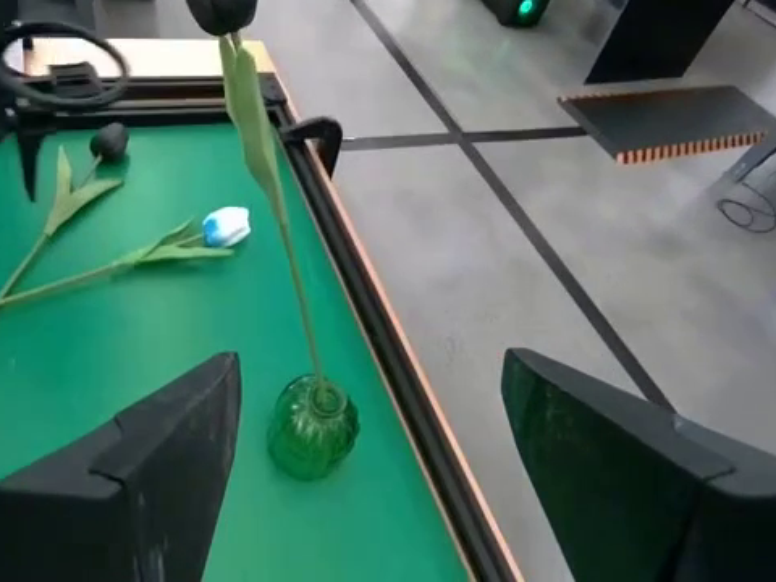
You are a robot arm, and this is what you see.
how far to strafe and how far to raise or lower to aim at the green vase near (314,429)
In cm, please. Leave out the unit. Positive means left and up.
1.0, -16.9
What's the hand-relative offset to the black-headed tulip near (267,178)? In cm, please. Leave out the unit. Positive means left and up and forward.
3.7, 0.9, 19.9
